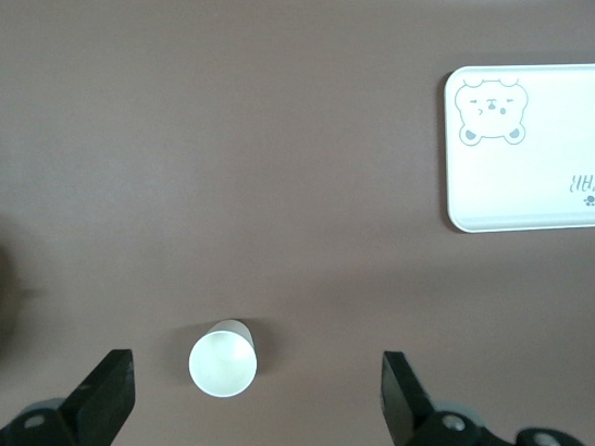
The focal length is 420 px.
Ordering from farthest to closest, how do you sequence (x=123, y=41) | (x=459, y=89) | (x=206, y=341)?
(x=459, y=89) > (x=123, y=41) > (x=206, y=341)

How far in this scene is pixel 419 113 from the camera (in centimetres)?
56.7

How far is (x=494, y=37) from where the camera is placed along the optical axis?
0.57m

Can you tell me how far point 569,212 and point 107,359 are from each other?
63.3 centimetres

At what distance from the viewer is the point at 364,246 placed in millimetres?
569

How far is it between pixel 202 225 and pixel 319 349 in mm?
227

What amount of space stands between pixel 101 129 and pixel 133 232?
13.8 cm

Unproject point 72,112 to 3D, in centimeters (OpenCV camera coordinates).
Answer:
(-29.0, -14.2, 52.7)

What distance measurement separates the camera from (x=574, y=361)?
604 mm

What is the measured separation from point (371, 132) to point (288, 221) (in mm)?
162

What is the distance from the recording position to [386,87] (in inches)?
22.10

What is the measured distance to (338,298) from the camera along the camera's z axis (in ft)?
1.87

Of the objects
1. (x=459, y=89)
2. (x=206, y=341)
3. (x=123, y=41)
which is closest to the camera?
(x=206, y=341)

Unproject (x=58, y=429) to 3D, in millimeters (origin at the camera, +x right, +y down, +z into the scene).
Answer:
(-59, 51, 102)

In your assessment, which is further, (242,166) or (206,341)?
(242,166)

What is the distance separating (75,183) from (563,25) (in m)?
0.69

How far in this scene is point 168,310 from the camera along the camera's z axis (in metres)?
0.55

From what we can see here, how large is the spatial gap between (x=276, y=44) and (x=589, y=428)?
687mm

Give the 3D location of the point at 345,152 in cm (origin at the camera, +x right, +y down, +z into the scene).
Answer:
(6.3, -9.3, 56.1)

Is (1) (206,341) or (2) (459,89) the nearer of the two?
(1) (206,341)

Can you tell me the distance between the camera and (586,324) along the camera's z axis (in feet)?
1.98

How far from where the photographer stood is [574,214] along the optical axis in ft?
1.94
